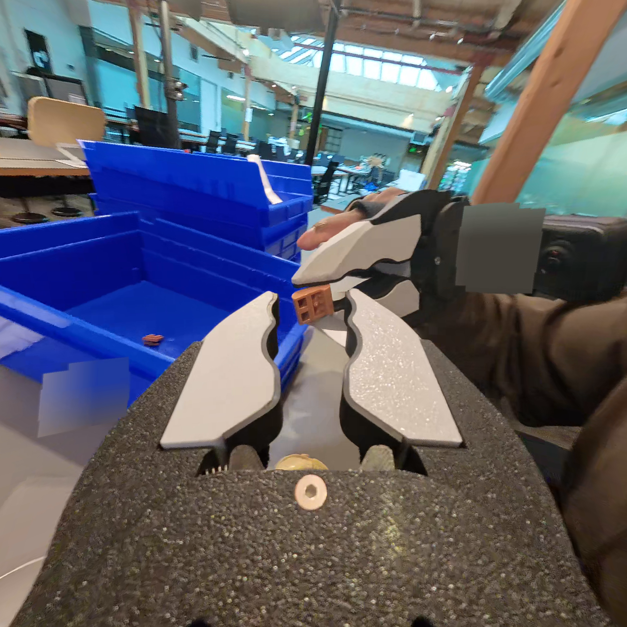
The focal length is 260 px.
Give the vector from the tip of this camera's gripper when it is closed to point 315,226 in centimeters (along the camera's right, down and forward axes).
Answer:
(0.2, -4.9, 3.4)

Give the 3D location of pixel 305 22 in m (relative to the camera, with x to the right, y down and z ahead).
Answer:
(-0.018, -0.613, 0.553)

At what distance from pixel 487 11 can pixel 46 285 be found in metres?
6.390

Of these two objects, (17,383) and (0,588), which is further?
(17,383)

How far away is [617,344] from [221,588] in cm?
39.4

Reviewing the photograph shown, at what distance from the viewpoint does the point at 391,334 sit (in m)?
0.095

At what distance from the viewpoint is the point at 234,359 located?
86 mm

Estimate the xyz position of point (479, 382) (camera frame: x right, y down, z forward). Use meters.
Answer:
(0.234, 0.098, 0.371)

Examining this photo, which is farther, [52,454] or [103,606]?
[52,454]

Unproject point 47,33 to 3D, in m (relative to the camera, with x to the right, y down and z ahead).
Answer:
(-4.632, -4.877, 4.581)

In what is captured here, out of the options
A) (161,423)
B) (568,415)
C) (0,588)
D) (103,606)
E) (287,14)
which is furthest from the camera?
(287,14)

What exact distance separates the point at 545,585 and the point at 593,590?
0.332 meters

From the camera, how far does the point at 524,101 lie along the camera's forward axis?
1.237 metres

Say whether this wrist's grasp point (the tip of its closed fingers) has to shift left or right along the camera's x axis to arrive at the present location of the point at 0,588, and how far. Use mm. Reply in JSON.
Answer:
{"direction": "left", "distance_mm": 182}

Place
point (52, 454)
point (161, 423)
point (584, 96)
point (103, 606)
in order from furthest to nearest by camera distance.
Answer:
point (584, 96) > point (52, 454) > point (161, 423) > point (103, 606)

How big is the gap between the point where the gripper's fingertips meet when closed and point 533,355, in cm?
32.9

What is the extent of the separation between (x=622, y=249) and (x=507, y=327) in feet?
0.762

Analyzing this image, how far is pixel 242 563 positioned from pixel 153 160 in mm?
441

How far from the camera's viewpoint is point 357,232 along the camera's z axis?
5.84 inches

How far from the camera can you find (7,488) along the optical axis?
19.4 centimetres

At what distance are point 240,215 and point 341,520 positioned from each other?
14.27 inches

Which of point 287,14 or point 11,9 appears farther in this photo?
point 11,9

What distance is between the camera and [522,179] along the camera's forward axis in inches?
52.81

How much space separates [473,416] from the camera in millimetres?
67

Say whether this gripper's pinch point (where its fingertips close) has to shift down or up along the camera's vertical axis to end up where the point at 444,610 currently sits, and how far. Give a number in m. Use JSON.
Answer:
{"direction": "down", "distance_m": 0.052}

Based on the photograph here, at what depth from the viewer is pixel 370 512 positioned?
1.85 inches

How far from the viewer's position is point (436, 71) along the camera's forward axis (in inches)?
194.31
